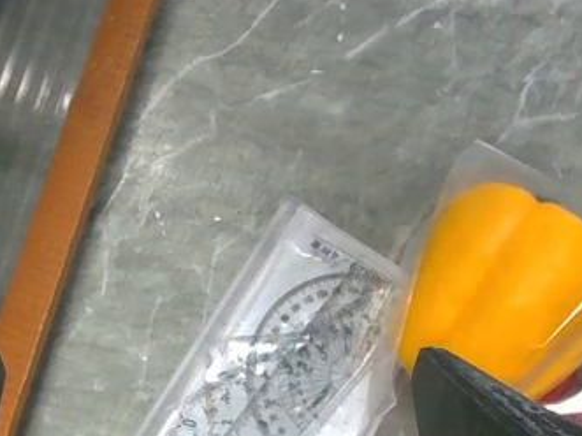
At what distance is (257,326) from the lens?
1.077 feet

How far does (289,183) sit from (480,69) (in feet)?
0.347

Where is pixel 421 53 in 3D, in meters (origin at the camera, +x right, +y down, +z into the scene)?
(0.060, -0.076, 0.367)

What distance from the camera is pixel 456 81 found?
0.364 metres

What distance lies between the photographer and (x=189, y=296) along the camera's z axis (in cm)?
33.2

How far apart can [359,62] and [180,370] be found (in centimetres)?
16.4

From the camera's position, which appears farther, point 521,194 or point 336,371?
point 336,371

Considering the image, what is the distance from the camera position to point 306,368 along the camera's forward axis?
324 millimetres

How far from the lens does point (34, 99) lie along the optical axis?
337 mm

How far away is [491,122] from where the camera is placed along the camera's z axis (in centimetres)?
36.1

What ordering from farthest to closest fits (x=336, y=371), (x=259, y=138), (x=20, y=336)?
(x=259, y=138) → (x=336, y=371) → (x=20, y=336)

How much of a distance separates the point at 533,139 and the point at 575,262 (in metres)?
0.103

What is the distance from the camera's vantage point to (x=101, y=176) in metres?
0.342

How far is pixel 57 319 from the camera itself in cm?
32.5

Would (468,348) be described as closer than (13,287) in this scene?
Yes

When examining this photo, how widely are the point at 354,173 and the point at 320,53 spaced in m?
0.060

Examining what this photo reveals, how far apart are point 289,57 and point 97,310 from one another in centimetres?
14.7

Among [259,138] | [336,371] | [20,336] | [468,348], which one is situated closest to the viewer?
[468,348]

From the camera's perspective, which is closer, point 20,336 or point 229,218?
point 20,336

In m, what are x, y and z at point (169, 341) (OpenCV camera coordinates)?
(-0.053, 0.054, 0.327)

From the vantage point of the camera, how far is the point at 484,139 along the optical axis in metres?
0.359

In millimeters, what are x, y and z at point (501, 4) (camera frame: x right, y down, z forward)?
(99, -101, 376)

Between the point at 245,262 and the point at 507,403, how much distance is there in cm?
23.2
